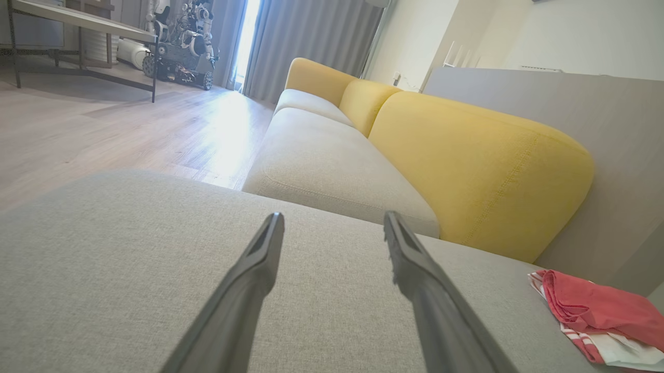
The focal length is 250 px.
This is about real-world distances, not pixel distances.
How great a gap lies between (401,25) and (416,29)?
1.536ft

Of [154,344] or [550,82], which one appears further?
[550,82]

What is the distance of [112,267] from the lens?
0.23 m

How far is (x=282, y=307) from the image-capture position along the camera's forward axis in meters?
0.25

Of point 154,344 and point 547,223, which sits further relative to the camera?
point 547,223

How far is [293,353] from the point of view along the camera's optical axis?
214 mm

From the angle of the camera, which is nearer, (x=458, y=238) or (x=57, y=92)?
(x=458, y=238)

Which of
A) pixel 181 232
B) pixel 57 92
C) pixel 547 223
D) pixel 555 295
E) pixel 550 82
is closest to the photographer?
pixel 181 232

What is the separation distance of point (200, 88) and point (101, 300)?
10.628 ft

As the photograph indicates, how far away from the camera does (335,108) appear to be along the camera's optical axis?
7.170 ft

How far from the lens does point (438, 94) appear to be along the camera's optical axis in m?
1.61

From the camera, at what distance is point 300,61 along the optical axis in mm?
2691

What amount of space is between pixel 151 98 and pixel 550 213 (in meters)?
2.52

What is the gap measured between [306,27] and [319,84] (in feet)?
3.58

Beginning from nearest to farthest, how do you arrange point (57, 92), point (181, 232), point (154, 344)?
point (154, 344) < point (181, 232) < point (57, 92)

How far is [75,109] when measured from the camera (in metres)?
1.33

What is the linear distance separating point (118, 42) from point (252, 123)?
1.79 m

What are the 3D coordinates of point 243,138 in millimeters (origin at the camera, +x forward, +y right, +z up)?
(1842, -644, 436)

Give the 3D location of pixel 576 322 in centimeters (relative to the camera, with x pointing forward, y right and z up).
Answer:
(35.3, 35.9, -18.4)

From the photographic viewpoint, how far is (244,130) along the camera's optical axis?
200.4cm

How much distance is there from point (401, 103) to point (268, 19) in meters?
2.68

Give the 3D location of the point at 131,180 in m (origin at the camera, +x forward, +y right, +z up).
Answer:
(0.377, -0.305, 0.027)

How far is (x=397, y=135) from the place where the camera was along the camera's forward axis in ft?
4.14
